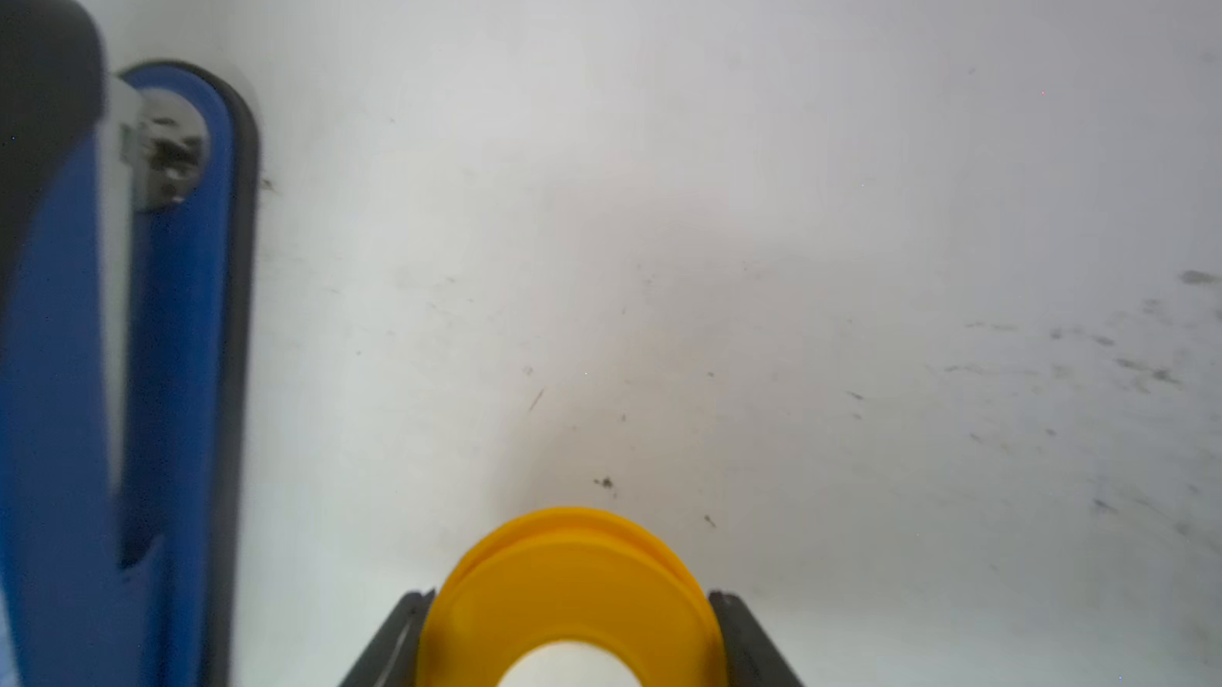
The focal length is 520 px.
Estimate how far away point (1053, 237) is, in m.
0.13
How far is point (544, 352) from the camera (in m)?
0.13
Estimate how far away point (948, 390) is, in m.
0.13
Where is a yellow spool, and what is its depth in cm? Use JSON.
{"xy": [568, 574], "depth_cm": 8.1}
